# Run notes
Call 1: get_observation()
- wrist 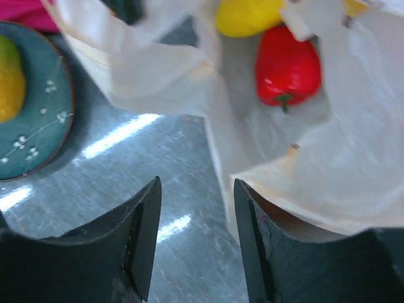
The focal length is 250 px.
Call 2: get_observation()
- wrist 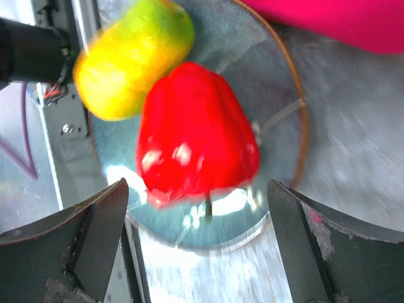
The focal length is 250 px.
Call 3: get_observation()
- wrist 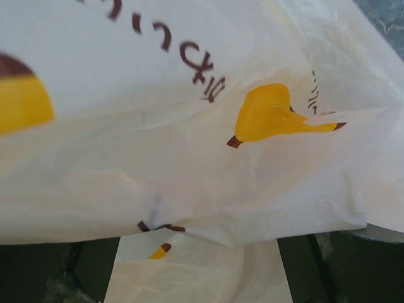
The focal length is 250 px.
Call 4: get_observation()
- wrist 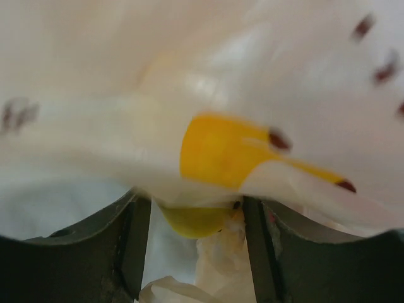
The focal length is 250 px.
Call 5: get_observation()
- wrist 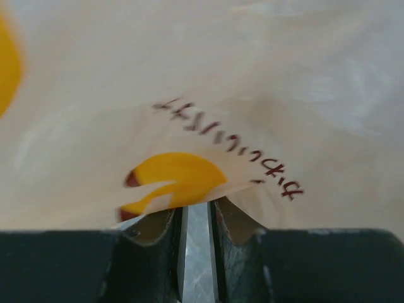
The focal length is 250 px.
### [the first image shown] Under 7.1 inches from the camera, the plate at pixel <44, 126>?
No

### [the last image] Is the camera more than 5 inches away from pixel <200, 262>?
Yes

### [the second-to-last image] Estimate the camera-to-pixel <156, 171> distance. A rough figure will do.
5 inches

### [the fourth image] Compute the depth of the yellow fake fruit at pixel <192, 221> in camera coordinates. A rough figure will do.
5 inches

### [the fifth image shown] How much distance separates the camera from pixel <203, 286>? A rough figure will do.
11 inches

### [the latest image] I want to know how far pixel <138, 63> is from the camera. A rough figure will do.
6 inches

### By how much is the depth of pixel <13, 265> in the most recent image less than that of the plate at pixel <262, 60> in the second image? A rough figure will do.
5 inches

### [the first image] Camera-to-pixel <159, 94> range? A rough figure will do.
7 inches

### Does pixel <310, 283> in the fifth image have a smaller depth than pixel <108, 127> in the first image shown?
Yes

